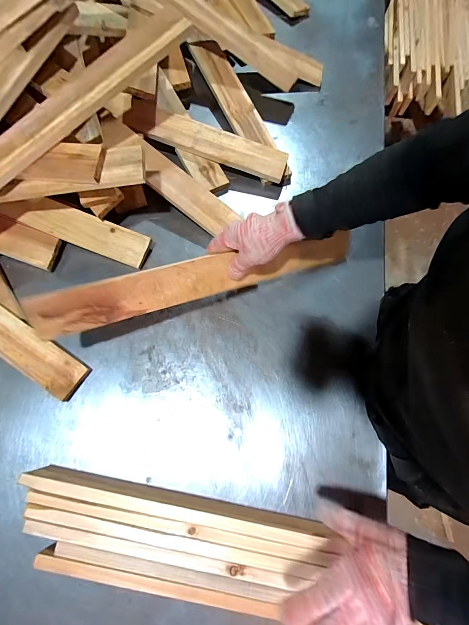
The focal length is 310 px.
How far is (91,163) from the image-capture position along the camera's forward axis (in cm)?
46.3

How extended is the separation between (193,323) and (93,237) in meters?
0.233

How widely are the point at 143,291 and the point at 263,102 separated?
0.549 metres

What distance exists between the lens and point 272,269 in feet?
1.649

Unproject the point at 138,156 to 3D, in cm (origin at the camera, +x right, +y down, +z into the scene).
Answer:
(-14.9, -24.4, 47.6)

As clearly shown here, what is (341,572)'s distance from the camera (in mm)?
303

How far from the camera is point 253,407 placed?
1.587 ft

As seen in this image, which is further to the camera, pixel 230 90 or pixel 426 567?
pixel 230 90

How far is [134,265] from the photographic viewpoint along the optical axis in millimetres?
542

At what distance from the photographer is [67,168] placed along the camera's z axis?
46.7 cm

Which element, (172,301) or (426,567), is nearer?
(426,567)

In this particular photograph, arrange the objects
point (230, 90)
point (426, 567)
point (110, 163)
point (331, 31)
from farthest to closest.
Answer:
point (331, 31) > point (230, 90) > point (110, 163) > point (426, 567)

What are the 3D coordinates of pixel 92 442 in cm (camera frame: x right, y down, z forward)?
(-21.5, 19.7, 46.4)

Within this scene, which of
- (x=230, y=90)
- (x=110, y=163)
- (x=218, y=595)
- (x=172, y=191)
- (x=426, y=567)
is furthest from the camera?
(x=230, y=90)

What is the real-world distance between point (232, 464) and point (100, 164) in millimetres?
497

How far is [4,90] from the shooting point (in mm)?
494

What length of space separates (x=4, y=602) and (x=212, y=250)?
0.548 metres

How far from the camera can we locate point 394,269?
4.569ft

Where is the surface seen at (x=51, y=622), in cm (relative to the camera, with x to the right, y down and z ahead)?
(-23.7, 40.1, 39.4)

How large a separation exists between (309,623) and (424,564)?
12.4 cm

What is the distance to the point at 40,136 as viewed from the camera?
45.8 cm

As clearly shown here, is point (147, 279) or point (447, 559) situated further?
point (147, 279)

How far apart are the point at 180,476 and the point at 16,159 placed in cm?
52.8
